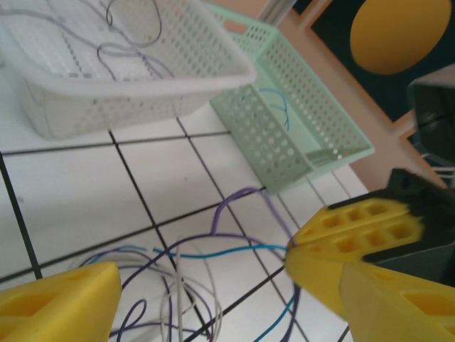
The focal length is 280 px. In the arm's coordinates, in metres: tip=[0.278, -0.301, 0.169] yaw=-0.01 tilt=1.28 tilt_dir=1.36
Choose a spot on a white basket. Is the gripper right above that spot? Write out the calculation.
White basket: pixel (157, 71)
Where the gripper would land: below the image
Gap right in the image ≈ -0.031 m
Gap up in the image ≈ 0.334 m
Image right, in the arm's axes = (cos(yaw), sin(yaw)) = (cos(-0.01), sin(-0.01)) = (1.000, -0.010)
Image up, in the arm's axes = (-sin(yaw), cos(yaw)) = (0.010, 1.000)
Move = gap right × image right + gap up × image up = -0.031 × (1.000, -0.010) + 0.334 × (0.010, 1.000) = (-0.028, 0.334) m
Target = tip + move = (0.278, -0.301) + (-0.028, 0.334) = (0.250, 0.033) m
Length of the move = √((-0.028)² + 0.334²) = 0.335 m
Lined up (within 0.02 m)? 0.335 ≥ 0.02, so no
